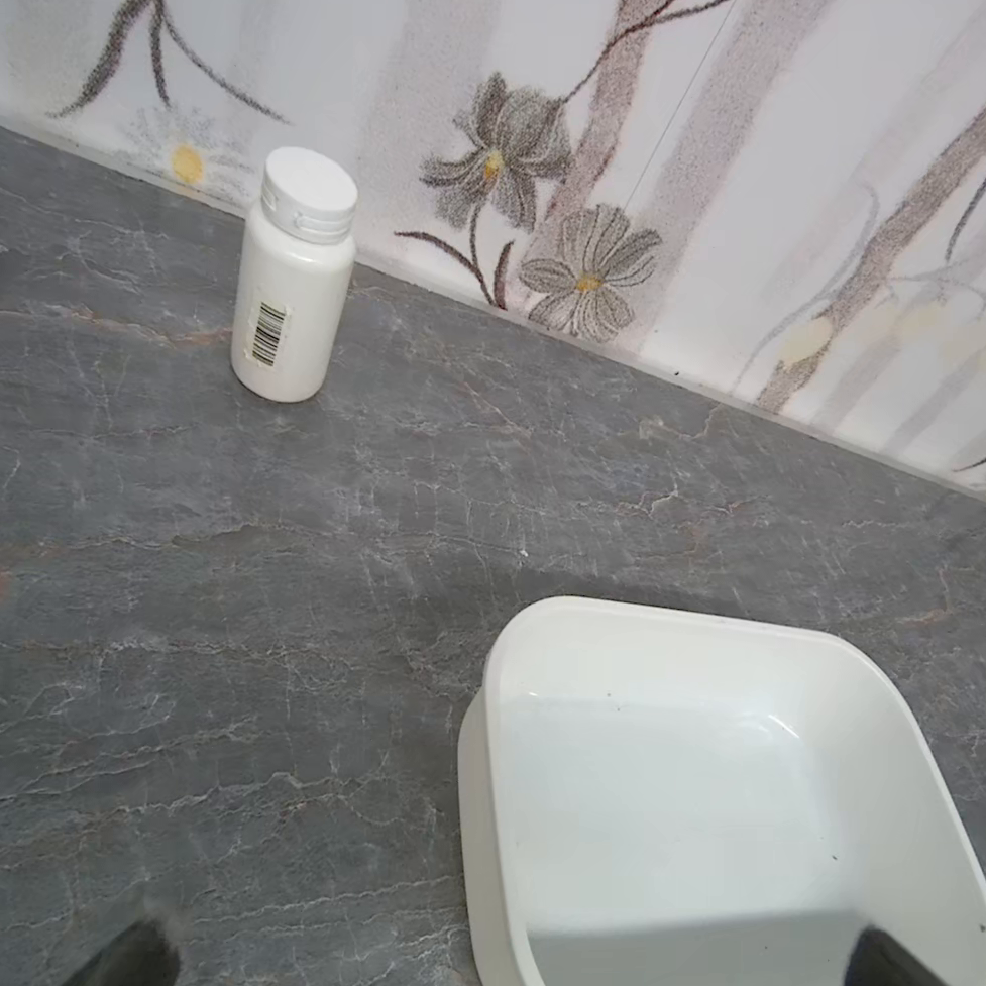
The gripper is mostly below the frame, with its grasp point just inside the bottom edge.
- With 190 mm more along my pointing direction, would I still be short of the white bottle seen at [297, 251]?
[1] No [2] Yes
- [2]
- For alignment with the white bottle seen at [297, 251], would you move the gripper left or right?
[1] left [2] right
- [1]
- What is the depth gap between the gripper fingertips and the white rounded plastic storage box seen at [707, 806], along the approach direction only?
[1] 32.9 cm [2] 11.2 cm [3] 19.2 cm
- [3]
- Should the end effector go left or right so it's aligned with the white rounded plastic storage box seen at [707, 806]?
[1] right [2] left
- [1]
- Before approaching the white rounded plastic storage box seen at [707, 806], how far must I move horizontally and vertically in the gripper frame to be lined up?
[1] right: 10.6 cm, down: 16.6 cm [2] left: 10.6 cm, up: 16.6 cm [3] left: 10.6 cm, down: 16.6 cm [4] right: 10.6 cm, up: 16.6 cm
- [1]
